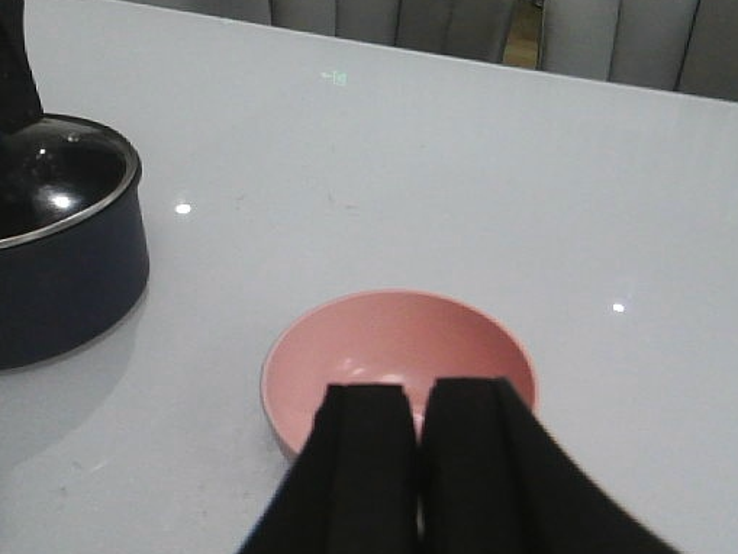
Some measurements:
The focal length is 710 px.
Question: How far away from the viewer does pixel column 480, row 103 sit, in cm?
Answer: 77.6 cm

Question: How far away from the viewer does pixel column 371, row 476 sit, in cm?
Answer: 8.7 cm

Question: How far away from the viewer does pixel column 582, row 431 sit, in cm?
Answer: 40.1 cm

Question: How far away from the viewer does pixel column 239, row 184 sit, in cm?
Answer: 61.9 cm

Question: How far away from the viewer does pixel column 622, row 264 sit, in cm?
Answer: 53.4 cm

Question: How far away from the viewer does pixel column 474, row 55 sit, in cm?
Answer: 122.8 cm

